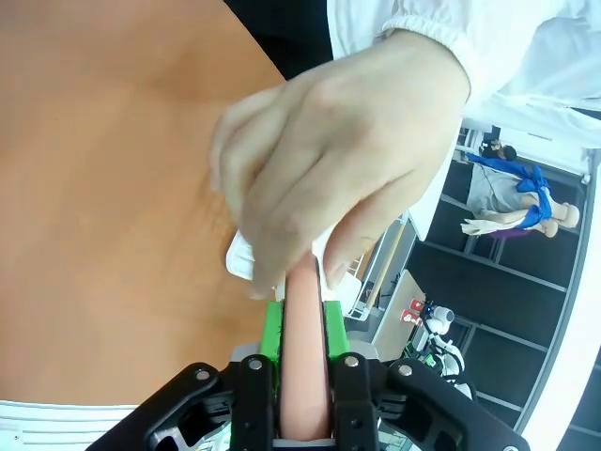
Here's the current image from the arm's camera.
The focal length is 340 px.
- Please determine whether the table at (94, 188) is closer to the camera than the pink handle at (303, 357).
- No.
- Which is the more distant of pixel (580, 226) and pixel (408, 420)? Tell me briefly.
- Pixel (580, 226) is the more distant one.
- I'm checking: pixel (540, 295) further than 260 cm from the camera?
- Yes.
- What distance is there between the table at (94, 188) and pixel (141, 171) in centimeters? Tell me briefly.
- It comes to 6.4 cm.
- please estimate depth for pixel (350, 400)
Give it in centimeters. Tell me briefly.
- Around 9.1 cm.
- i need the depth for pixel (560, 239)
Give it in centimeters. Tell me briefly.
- I'd say 382.5 cm.
